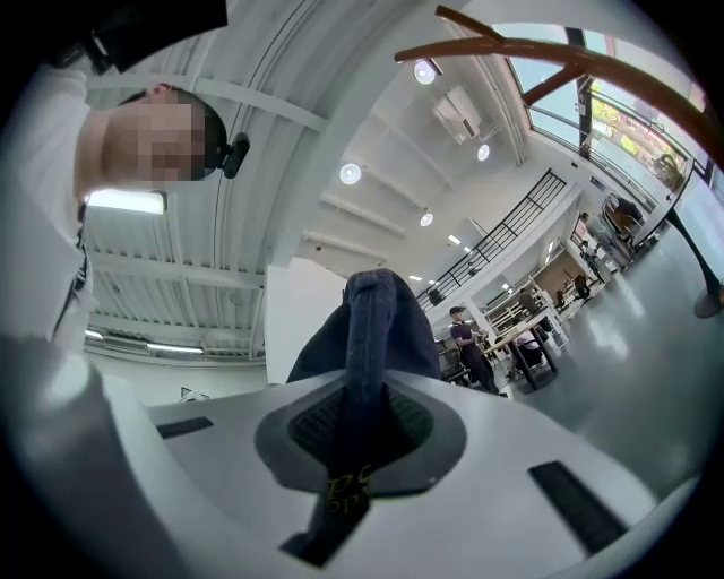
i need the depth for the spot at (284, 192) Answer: 1495 mm
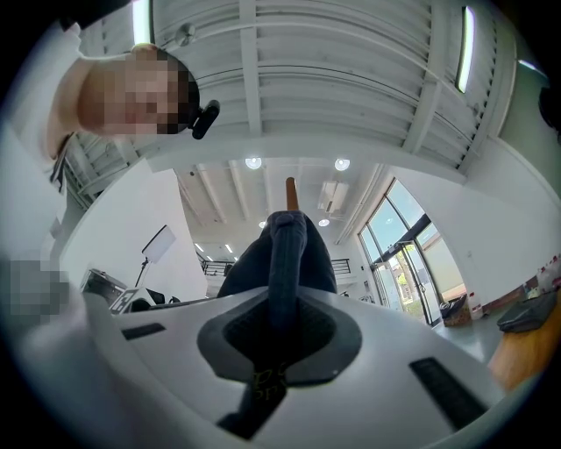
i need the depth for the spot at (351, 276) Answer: 5695 mm
